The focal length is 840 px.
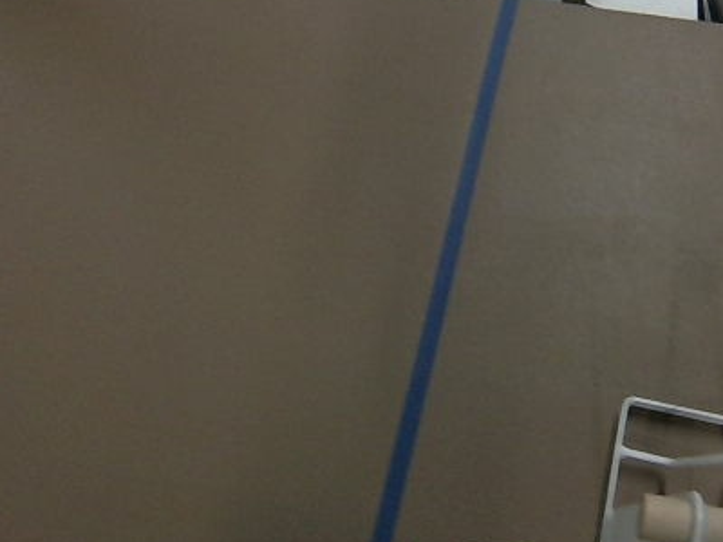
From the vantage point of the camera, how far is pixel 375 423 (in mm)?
428

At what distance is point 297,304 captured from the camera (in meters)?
0.45

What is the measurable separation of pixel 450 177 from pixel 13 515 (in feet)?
0.92

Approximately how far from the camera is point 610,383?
1.374 ft

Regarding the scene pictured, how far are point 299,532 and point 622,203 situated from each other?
239 millimetres

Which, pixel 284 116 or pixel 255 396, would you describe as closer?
pixel 255 396

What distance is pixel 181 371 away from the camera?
449 millimetres

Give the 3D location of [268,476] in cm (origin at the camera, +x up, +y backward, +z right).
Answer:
(-10.1, -42.7, -4.5)

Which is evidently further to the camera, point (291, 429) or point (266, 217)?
point (266, 217)

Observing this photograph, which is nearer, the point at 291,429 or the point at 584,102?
the point at 291,429

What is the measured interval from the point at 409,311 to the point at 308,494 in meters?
0.10

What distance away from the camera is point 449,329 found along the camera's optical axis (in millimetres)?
438

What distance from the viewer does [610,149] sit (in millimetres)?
458

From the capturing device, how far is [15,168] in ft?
1.63

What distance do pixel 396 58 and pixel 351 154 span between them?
68 mm

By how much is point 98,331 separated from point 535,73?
0.28m

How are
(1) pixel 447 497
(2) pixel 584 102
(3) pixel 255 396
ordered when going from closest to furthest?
(1) pixel 447 497 → (3) pixel 255 396 → (2) pixel 584 102

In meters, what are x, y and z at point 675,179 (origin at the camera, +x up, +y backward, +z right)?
(0.050, -0.448, 0.174)

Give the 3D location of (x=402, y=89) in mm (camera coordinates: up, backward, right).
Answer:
(107, -485, 24)

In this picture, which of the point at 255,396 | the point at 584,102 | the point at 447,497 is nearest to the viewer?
the point at 447,497

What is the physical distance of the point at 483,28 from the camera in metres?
0.49

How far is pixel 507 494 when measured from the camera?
1.344 ft

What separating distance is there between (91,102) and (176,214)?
93 millimetres
